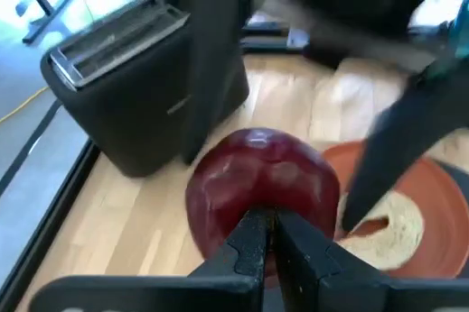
Suppose a person claims the dark red fruit located at (262,169) is closer to the lens than the toaster. Is that person wrong or right?
a) wrong
b) right
b) right
Suppose the toaster was accidentally set down in the dark red fruit located at (262,169)'s spot. To return it, should it go left or right in this view?
a) left
b) right
a) left
From the camera's view, which of the two is not the leftmost: the toaster or the dark red fruit located at (262,169)?
a) the toaster
b) the dark red fruit
b) the dark red fruit
If the camera faces along -z, as in OpenGL, which would have the smaller z coordinate, the toaster or the dark red fruit located at (262,169)?
a) the dark red fruit
b) the toaster
b) the toaster
